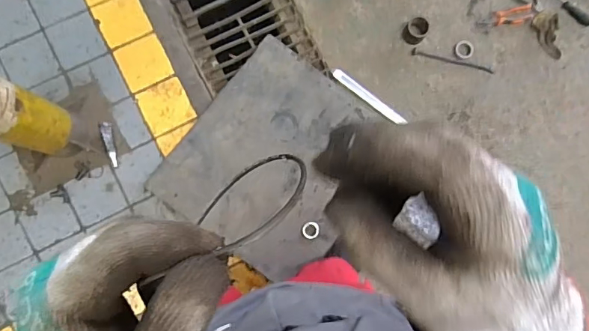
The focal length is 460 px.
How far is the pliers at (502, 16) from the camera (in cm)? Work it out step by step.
Edge pixels: (477, 25), (535, 10)
Real size parallel to the image plane: about 19.6 cm
Apparent size = sqrt((535 - 477)^2 + (25 - 10)^2) = 60 px
Distance = focal length * real size / apparent size = 460 * 19.6 / 60 = 150.3 cm
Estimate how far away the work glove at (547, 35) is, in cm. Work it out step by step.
Edge pixels: (549, 12), (553, 59)
Real size parallel to the image plane: about 15.8 cm
Apparent size = sqrt((553 - 549)^2 + (59 - 12)^2) = 47 px
Distance = focal length * real size / apparent size = 460 * 15.8 / 47 = 154.6 cm
